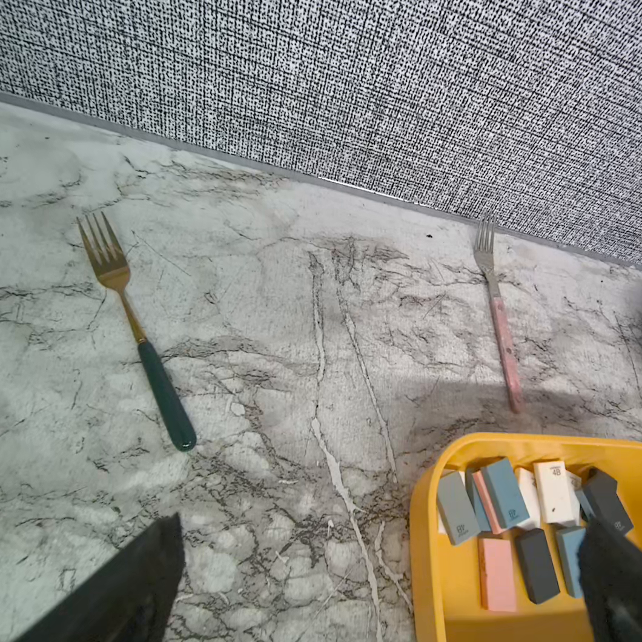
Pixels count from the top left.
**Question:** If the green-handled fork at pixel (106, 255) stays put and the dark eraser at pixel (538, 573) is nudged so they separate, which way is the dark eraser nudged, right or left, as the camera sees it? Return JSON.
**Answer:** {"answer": "right"}

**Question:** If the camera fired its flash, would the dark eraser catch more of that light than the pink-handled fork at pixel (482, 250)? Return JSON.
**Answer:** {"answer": "yes"}

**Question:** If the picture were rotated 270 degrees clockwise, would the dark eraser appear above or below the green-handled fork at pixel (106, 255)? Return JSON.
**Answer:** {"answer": "above"}

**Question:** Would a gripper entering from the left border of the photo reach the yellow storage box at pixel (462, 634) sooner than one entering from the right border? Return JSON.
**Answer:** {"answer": "no"}

